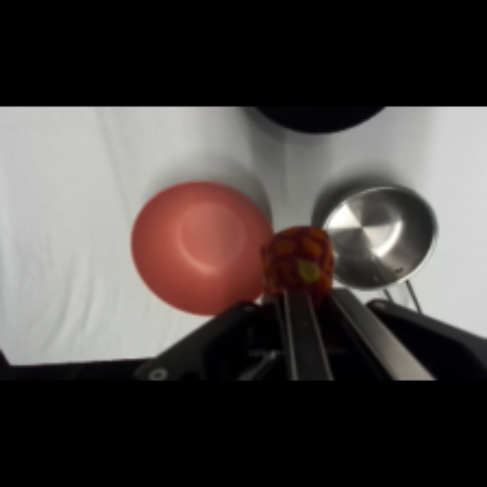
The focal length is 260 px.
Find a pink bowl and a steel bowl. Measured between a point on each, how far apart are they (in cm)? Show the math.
Pink bowl: pixel (196, 246), depth ≈ 36.5 cm
Steel bowl: pixel (381, 238), depth ≈ 34.6 cm
Gap across the image ≈ 24.7 cm
Depth gap = 36.5 − 34.6 = 1.9 cm
Distance = √(gap across the image² + depth gap²) = √(24.7² + 1.9²) = 24.8 cm
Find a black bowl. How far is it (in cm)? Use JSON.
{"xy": [301, 118], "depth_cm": 27.1}
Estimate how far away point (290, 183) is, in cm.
32.9
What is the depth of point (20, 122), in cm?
31.7
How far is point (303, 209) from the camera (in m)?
0.341
